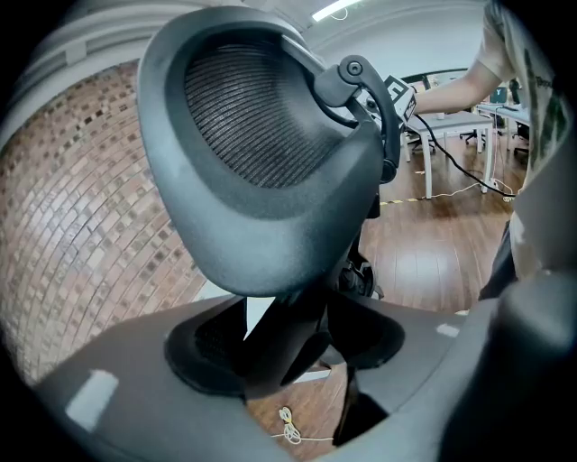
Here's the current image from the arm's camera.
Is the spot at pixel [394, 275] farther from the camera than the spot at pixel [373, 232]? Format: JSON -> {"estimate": false}
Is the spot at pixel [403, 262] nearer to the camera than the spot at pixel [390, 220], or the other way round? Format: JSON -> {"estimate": "spot at pixel [403, 262]"}
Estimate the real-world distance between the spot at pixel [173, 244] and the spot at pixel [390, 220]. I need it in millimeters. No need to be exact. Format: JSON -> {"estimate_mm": 1812}
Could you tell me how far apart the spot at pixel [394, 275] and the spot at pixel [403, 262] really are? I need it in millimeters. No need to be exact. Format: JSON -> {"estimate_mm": 142}
